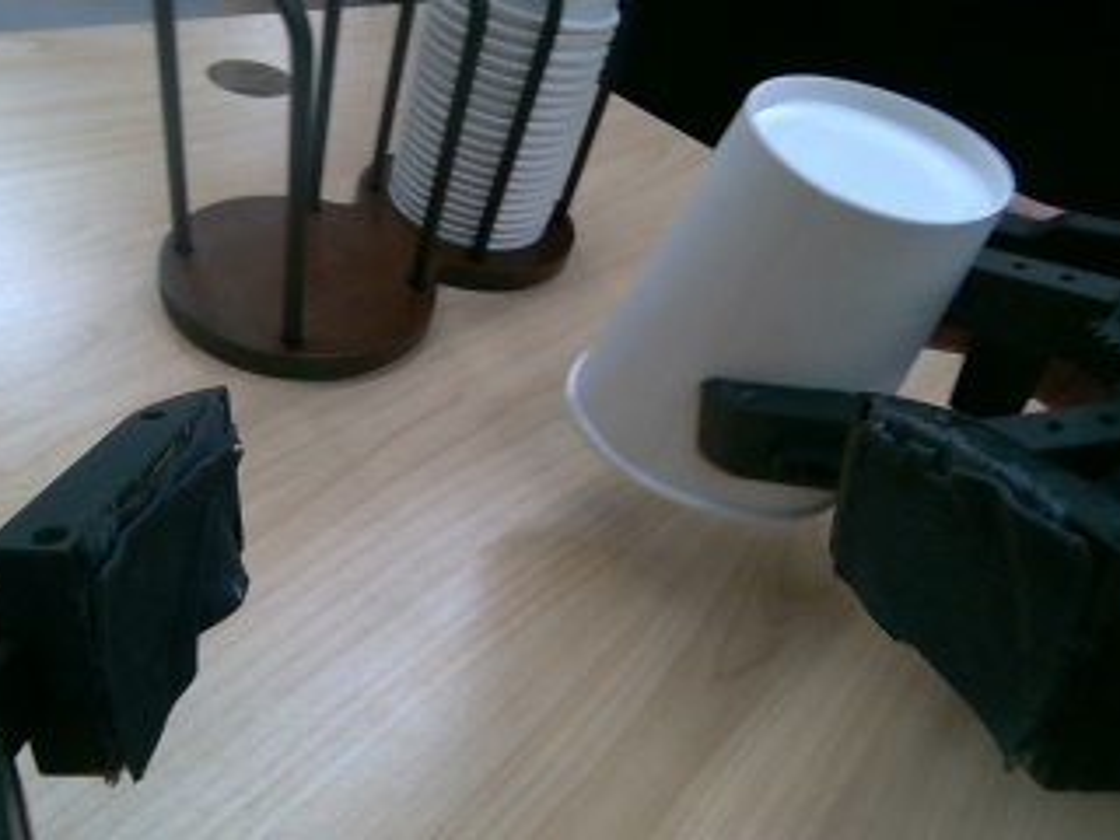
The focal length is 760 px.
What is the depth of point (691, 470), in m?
0.193
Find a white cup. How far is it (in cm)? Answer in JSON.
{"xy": [803, 271], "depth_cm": 15.8}
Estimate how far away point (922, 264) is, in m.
0.154
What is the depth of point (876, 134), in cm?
17.2
